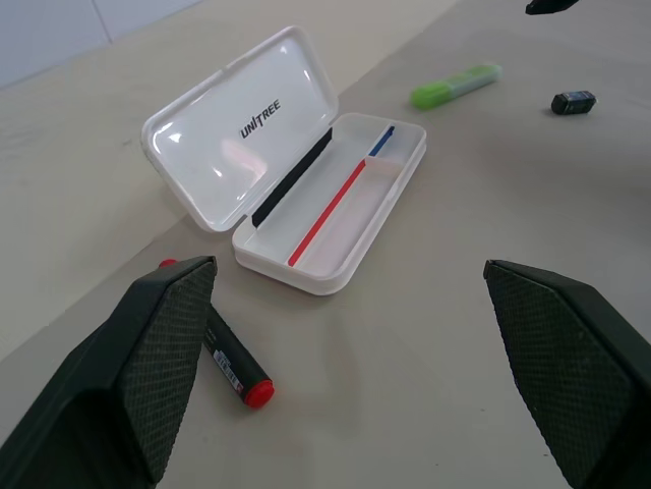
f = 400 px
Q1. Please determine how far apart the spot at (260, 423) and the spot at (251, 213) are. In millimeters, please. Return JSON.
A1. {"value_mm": 131}

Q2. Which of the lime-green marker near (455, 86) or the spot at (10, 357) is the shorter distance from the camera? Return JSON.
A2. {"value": "spot at (10, 357)"}

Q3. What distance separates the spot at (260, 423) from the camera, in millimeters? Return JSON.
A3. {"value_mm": 197}

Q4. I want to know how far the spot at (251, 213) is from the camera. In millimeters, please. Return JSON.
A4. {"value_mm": 267}

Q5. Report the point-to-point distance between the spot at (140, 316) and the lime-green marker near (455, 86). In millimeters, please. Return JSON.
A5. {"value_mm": 397}

